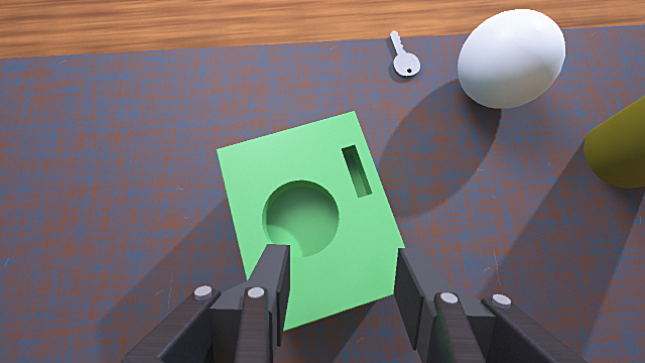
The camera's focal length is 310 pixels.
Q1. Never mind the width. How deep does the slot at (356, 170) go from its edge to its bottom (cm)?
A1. 1.4 cm

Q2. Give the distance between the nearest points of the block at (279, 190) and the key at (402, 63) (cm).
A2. 8.1 cm

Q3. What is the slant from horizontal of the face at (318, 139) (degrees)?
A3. 0 degrees

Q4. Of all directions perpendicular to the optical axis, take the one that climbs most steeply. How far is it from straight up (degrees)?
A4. 75 degrees

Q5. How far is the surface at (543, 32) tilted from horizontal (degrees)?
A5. 8 degrees

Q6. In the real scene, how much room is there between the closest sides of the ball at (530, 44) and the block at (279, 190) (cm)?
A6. 9.6 cm

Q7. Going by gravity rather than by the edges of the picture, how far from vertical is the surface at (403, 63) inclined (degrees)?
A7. 90 degrees

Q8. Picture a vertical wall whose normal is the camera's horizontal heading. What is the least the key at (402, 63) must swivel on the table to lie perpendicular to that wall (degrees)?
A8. 16 degrees

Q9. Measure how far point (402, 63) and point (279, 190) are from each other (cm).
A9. 16.3 cm

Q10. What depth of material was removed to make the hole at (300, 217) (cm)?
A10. 1.4 cm

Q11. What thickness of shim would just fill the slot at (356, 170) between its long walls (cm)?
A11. 0.8 cm

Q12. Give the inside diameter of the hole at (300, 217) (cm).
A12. 4.1 cm

